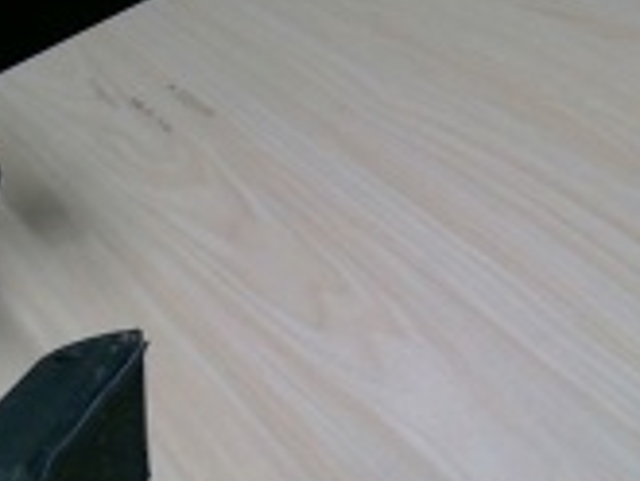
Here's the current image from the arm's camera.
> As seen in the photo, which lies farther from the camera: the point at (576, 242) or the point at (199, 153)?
the point at (199, 153)
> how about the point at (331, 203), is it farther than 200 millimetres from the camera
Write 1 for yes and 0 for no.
1
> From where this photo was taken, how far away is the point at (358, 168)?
446 millimetres
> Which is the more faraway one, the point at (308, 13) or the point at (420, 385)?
the point at (308, 13)
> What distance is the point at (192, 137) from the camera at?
496 millimetres
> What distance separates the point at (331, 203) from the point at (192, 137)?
111 millimetres
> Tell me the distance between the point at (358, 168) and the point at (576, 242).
122 millimetres
